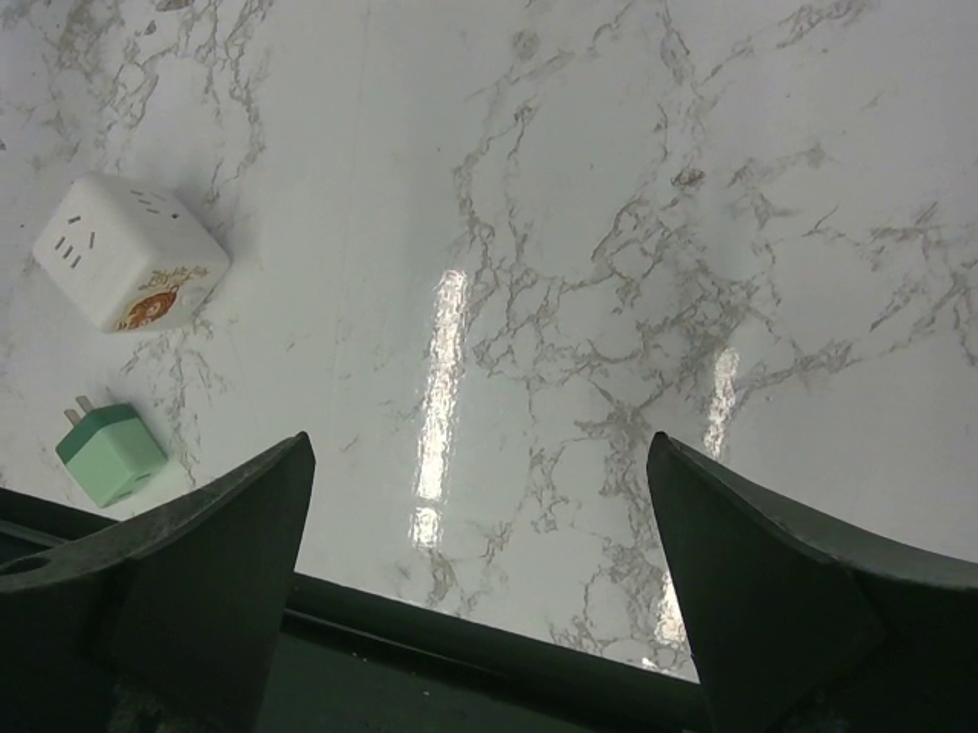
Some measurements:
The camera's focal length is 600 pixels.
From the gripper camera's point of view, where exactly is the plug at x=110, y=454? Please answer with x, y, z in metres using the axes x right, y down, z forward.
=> (-0.206, 0.048, 0.325)
